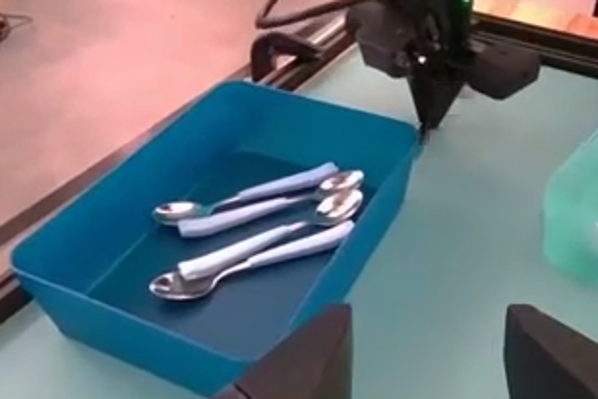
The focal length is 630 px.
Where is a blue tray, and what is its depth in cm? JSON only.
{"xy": [258, 134], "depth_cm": 57.4}
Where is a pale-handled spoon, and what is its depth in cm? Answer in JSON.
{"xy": [349, 179], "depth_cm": 53.1}
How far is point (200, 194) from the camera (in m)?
0.535
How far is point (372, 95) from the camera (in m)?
0.659
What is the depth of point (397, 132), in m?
0.508
